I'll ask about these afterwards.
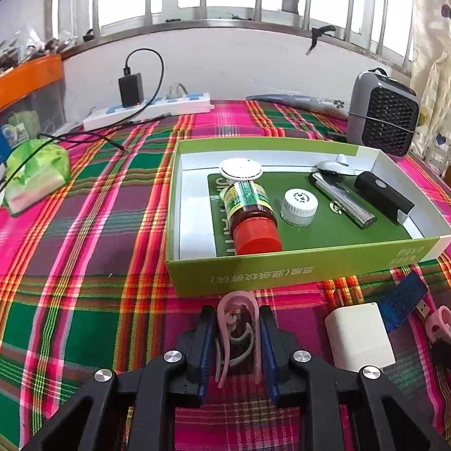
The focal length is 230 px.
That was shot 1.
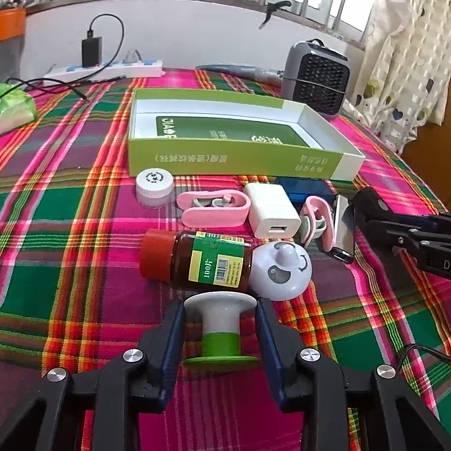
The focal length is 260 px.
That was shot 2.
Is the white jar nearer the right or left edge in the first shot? right
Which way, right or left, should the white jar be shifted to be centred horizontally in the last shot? right
